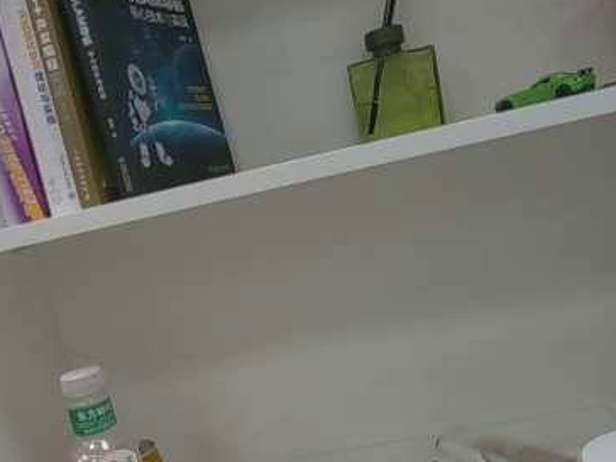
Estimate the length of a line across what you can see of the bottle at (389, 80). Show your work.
Physical span ~ 8.7 cm
Opposite edges: (350, 88), (437, 72)
Span in pixels = sqrt((437 - 350)**2 + (88 - 72)**2) = 88 px
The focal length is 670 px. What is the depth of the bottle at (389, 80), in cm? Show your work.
Depth = focal length * physical span / span in pixels = 670 * 8.7 / 88 = 66.2 cm
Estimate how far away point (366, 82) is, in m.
0.676
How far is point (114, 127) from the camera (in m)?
0.565
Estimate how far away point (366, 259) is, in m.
0.751
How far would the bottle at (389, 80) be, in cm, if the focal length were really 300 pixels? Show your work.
Depth = focal length * physical span / span in pixels = 300 * 8.7 / 88 = 29.7 cm
